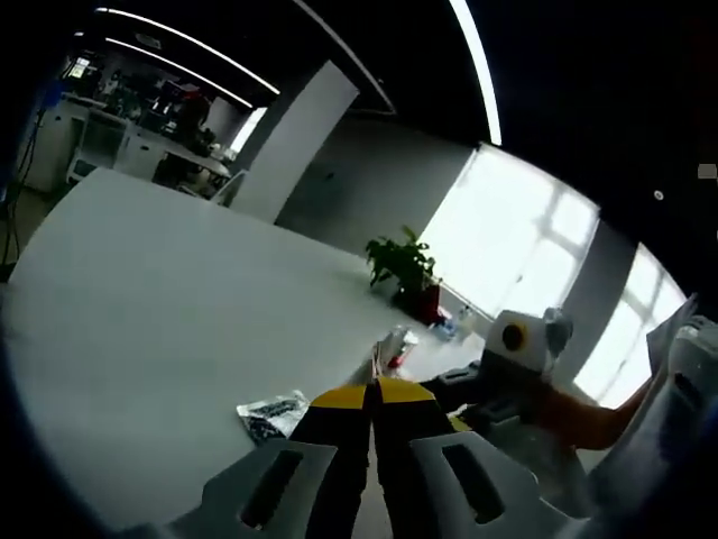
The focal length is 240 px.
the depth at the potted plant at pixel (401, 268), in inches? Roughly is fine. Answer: About 43 in
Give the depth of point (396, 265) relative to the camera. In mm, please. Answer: About 1111 mm
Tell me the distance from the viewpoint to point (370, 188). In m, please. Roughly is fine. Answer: About 3.04 m
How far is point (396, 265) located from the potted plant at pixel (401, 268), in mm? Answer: About 27 mm
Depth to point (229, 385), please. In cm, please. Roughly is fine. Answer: About 25 cm
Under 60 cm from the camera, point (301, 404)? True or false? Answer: True
